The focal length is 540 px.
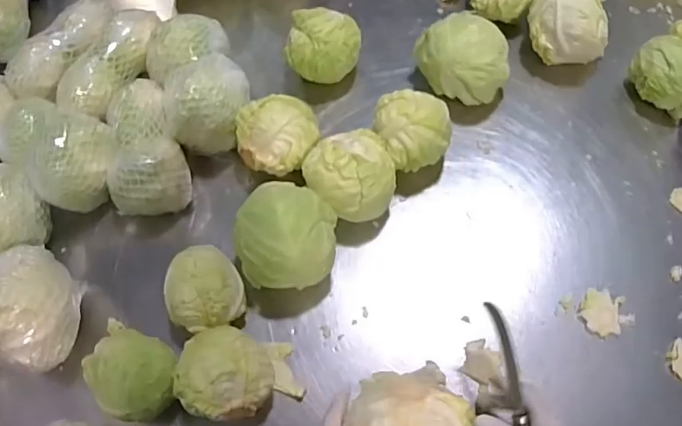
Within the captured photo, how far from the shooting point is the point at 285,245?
20.72 inches

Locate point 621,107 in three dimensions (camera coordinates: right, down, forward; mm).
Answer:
(405, -157, 692)

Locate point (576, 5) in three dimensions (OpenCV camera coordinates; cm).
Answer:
(31.4, -28.4, 63.4)

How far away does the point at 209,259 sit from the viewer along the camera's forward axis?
555 millimetres

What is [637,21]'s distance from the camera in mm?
789

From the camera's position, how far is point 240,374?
0.490 metres

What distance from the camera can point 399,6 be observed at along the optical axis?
2.609 feet

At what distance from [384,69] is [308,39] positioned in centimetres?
13.4

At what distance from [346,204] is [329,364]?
0.583 feet

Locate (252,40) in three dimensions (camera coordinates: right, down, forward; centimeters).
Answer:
(-13.8, -26.7, 78.8)

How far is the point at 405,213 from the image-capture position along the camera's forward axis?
2.132 feet

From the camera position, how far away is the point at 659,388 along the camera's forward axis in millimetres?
524

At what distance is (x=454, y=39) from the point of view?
0.625 m

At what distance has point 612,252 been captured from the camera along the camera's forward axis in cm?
60.0
